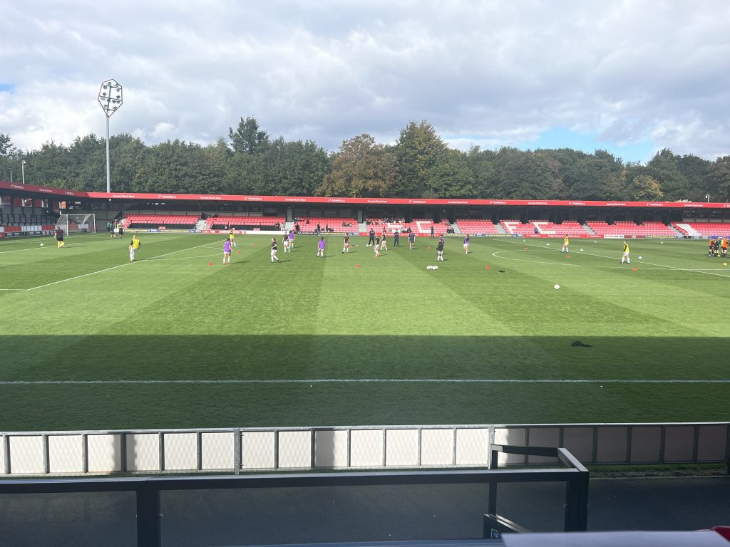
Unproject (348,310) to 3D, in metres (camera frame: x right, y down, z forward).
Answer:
(-0.61, 1.33, 20.09)

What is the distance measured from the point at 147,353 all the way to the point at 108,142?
242ft

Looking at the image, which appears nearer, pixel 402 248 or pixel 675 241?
pixel 402 248

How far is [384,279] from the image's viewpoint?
28594mm

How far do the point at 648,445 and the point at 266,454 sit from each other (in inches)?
222

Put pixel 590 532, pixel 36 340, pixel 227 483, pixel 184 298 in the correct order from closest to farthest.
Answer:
pixel 590 532
pixel 227 483
pixel 36 340
pixel 184 298

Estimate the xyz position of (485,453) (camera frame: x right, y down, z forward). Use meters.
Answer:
(1.72, 2.57, 7.92)

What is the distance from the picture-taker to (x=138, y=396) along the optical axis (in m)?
10.9

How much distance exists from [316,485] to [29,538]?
4593 mm

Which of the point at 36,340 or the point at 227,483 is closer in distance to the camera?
the point at 227,483

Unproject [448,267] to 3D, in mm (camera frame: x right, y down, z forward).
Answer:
(5201, -380, 34719)

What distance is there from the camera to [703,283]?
28.3m

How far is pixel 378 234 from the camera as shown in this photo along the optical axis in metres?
78.5

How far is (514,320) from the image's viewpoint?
18797 mm

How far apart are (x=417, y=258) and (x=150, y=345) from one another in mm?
27554

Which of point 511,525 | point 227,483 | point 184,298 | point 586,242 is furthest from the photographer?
point 586,242

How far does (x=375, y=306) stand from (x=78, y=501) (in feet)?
47.9

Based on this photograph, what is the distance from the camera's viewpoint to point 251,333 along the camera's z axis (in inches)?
640

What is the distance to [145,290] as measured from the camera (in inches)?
934

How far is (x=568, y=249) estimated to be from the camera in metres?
52.2

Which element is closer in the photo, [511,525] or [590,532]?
[590,532]

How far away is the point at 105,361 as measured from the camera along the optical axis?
13.2m

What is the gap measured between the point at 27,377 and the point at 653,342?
15930 mm
